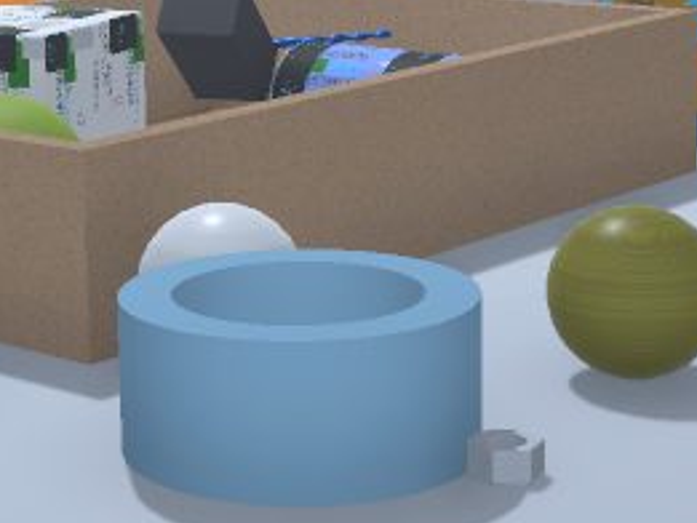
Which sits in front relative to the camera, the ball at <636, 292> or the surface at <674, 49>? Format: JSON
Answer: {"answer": "ball at <636, 292>"}
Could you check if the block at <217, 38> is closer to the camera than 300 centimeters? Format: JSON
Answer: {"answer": true}
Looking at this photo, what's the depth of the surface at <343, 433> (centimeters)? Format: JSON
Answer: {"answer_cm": 65.5}
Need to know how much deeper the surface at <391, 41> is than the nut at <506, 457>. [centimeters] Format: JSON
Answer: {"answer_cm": 50.4}
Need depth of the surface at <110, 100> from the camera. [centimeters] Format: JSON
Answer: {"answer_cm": 98.9}
